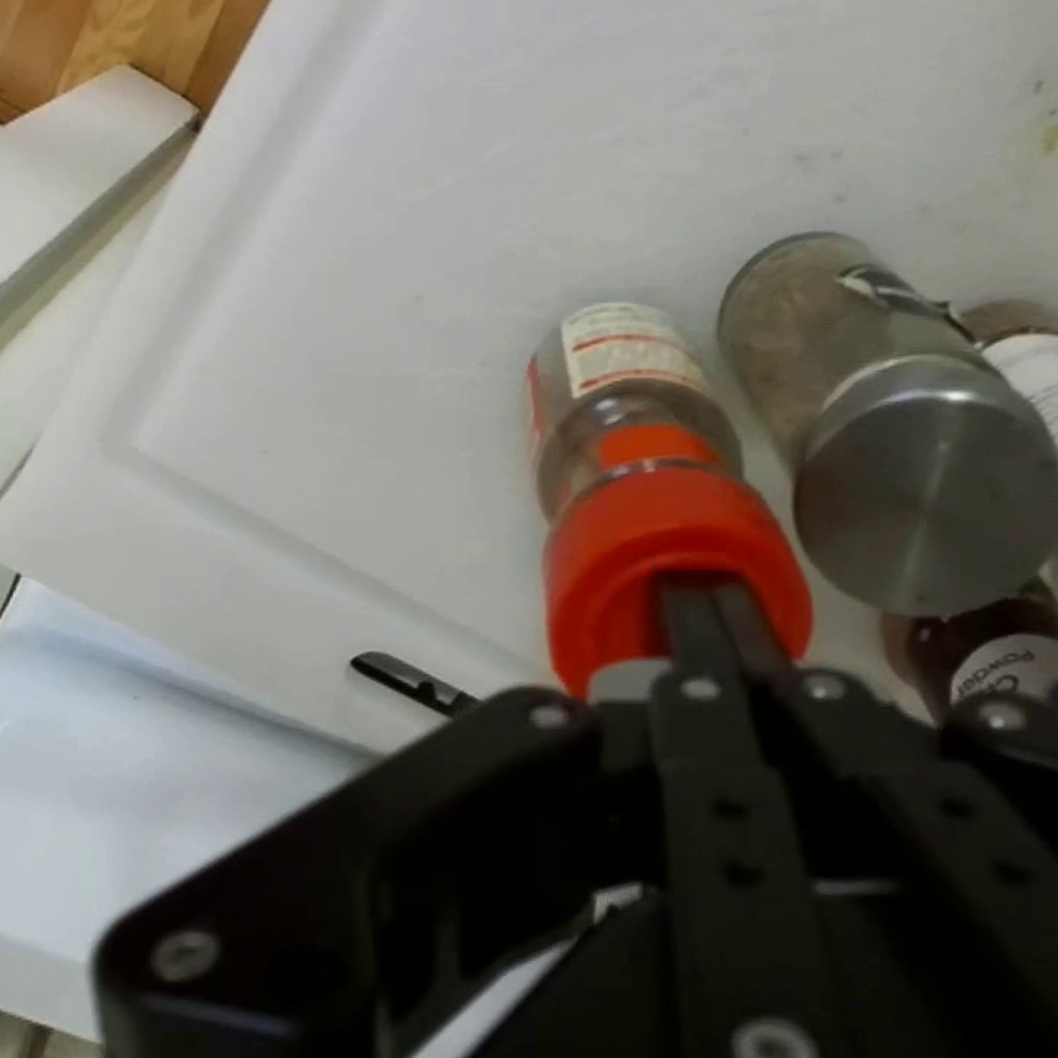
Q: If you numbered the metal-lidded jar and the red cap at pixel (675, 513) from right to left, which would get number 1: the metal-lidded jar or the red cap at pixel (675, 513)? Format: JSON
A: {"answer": "the metal-lidded jar"}
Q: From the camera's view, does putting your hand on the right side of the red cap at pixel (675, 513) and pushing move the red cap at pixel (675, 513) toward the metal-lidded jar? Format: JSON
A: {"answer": "no"}
